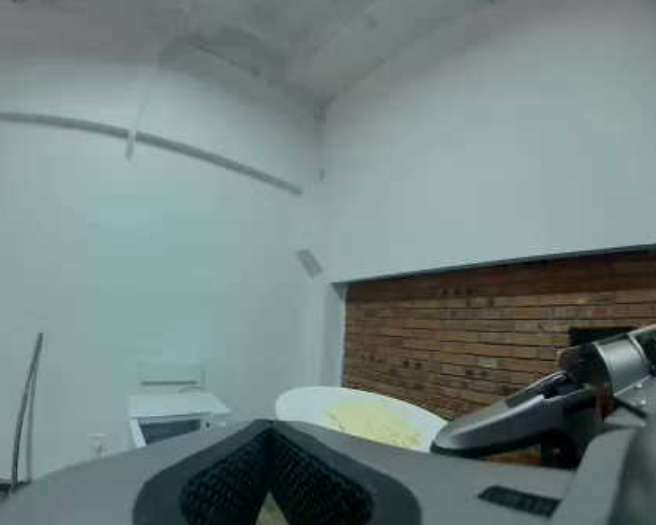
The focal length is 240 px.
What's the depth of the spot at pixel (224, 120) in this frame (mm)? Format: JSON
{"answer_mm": 1415}
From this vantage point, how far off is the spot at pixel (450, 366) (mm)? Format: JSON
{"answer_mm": 1152}
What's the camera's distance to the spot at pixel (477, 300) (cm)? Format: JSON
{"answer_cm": 115}
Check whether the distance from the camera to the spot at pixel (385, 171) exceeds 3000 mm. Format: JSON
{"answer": false}
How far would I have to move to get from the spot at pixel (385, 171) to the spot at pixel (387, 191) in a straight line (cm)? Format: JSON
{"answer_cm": 15}
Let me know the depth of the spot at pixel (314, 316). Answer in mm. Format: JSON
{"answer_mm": 1650}
